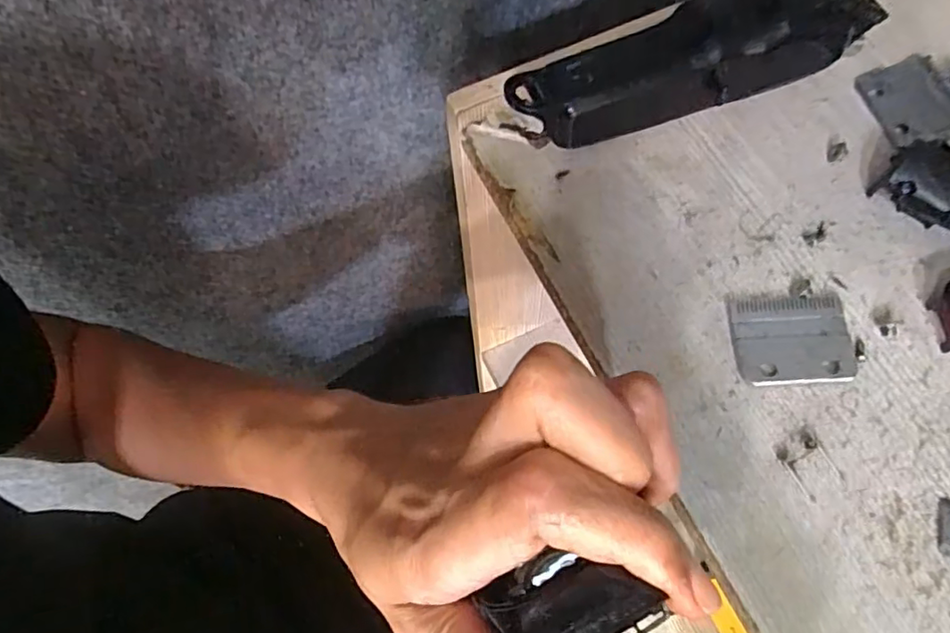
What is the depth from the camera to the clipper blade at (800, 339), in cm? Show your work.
Opposite edges: (730, 338), (853, 339)
Actual size across the line of sight ≈ 5.1 cm
Apparent size = √((853 - 730)² + (339 - 338)²) = 123 px
Focal length ≈ 600 px
Depth = focal length × actual size / apparent size = 600 × 5.1 / 123 = 24.9 cm
